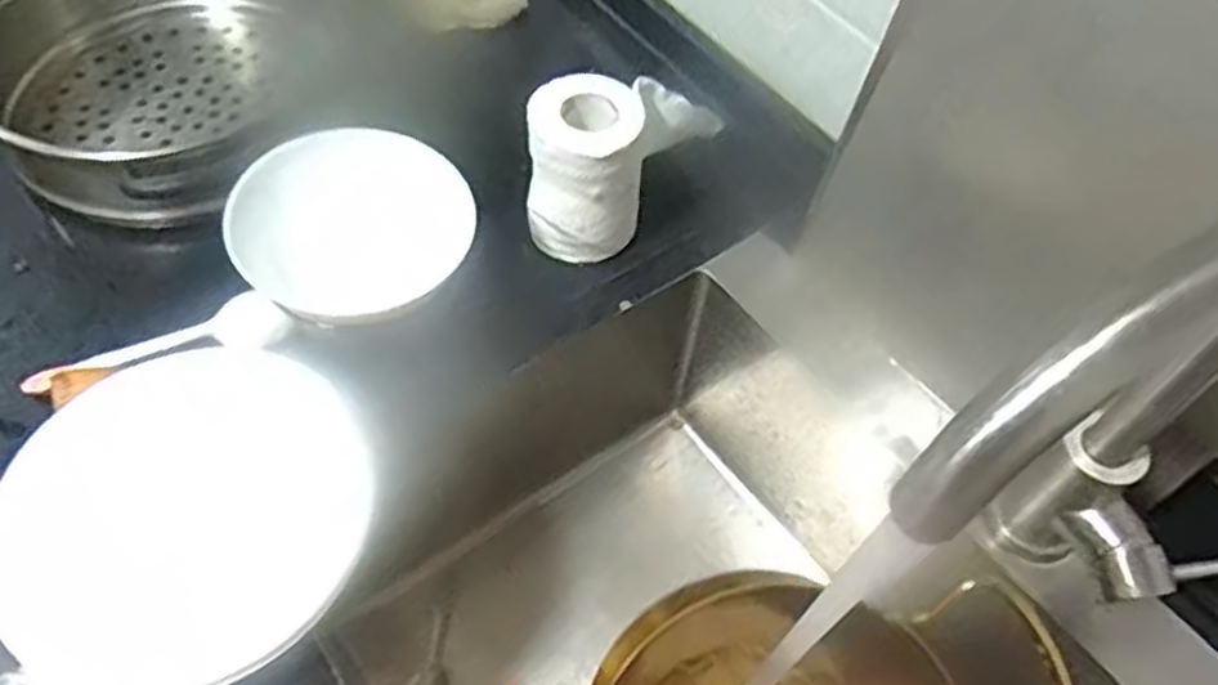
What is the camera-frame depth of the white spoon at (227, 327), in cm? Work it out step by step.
Edges: (25, 394), (273, 301)
True span parallel to the image plane: about 16.9 cm
Span in pixels = sqrt((273 - 25)^2 + (394 - 301)^2) = 265 px
Focal length: about 920 px
Depth = focal length * true span / span in pixels = 920 * 16.9 / 265 = 58.7 cm
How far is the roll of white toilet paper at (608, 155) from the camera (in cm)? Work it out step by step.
Edges: (526, 125), (723, 125)
True span parallel to the image plane: about 14.1 cm
Span in pixels = 723 - 526 = 197 px
Depth = focal length * true span / span in pixels = 920 * 14.1 / 197 = 65.8 cm
